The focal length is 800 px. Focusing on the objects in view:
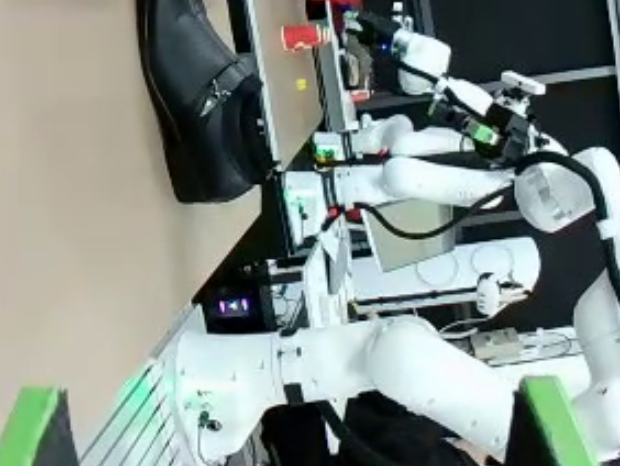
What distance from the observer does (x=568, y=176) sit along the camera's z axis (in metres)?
1.255

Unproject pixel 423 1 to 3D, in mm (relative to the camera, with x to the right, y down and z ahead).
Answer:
(729, -1476, 4925)

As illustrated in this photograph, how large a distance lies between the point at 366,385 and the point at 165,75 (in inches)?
21.89

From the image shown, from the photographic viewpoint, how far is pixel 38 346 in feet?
1.716

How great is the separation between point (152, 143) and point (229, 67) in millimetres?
125

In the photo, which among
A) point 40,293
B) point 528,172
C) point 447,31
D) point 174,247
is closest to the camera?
point 40,293

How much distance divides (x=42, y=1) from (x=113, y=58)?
5.66 inches

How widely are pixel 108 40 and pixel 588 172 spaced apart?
82.2 centimetres

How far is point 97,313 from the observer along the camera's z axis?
0.626 meters

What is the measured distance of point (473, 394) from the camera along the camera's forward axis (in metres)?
1.101

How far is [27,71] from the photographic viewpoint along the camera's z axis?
55.1 cm

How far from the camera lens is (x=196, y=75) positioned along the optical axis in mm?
821

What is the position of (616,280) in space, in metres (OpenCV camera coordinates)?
(0.475, 0.078, 1.178)

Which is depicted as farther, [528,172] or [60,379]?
[528,172]

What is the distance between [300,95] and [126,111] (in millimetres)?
1900

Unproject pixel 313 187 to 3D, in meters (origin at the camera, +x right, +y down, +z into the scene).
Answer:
(0.010, -0.132, 2.340)

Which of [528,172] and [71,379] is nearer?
[71,379]

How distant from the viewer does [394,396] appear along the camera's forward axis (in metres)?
1.111

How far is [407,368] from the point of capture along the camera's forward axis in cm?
109.9

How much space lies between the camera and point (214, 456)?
3.876 feet

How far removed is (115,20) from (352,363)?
60.7cm

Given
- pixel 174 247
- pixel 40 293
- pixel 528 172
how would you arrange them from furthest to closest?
pixel 528 172, pixel 174 247, pixel 40 293

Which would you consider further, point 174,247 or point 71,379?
point 174,247
